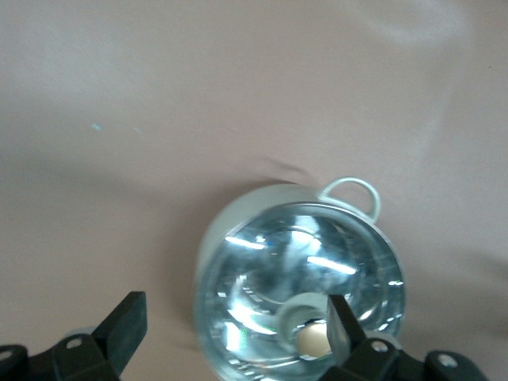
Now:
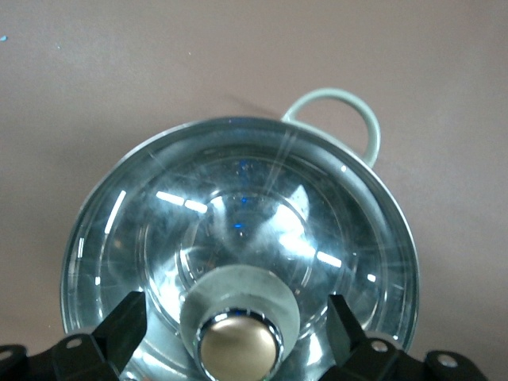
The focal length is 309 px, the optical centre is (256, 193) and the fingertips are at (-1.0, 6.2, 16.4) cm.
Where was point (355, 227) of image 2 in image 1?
[361, 250]
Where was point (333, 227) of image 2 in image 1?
[346, 250]
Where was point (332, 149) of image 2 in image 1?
[346, 213]
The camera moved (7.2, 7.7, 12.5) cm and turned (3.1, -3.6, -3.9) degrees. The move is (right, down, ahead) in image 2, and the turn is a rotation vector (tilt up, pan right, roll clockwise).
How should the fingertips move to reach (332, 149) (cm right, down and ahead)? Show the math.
Same point in image 1: (346, 213)
Lens distortion: small
With the camera's turn undone = (346, 213) rotated by (-3.1, 3.6, 3.9) degrees = (366, 237)
Shift in y = 237 - 149 = 88 px
Pixels from centre = 237 - 193 = 44 px
Depth = (focal length × move down - pixels from centre × move ahead) / shift = (309 × 7.7 - 44 × 12.5) / 88 = (2379.3 - 550) / 88 = 1829.3 / 88 = 20.8 cm
Right of the camera = (x - centre x) × depth / focal length = (332 - 256) × 20.8 / 309 = 5.1 cm
Down from the camera = (y - centre y) × depth / focal length = (149 - 193) × 20.8 / 309 = -3.0 cm
Offset = (right, down, depth) - fingertips = (5.1, -3.0, 20.8) - (-1.0, 6.2, 16.4) = (6.1, -9.2, 4.4) cm
Between the fingers? no
